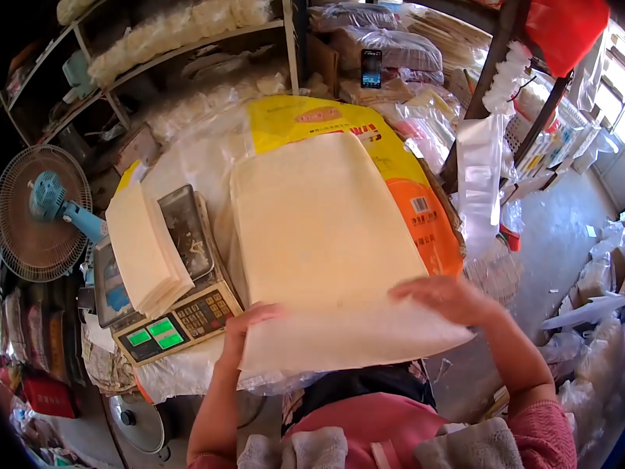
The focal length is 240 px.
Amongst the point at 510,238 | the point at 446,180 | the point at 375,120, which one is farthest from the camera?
the point at 510,238

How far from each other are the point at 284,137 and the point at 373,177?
0.312 metres

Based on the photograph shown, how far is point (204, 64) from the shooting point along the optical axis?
108.8 centimetres

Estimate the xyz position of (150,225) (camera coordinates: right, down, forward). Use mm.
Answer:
(-296, -17, 366)

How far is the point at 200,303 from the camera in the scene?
1.373ft

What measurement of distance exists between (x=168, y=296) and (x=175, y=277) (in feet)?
0.134

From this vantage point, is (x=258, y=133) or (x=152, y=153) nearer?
(x=258, y=133)

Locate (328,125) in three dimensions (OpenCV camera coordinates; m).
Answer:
(0.047, -0.336, 0.687)

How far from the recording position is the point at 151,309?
34.4 centimetres

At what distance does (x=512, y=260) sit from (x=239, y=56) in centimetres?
191.2

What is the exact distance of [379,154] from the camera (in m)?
0.636

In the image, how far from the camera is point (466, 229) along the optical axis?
1.373ft

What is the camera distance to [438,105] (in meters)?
0.694

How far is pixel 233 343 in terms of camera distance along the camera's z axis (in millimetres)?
324

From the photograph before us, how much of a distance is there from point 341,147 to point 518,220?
4.253 ft

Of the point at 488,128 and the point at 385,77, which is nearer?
the point at 488,128

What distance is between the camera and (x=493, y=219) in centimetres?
36.3

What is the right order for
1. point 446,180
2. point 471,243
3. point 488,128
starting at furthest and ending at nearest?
point 446,180
point 471,243
point 488,128

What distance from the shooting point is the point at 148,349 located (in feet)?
1.295

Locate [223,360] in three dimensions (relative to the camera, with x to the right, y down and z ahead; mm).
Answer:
(-139, 191, 314)

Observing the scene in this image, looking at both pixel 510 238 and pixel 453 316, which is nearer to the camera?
pixel 453 316

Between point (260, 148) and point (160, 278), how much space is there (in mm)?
457

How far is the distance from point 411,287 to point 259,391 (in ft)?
1.211
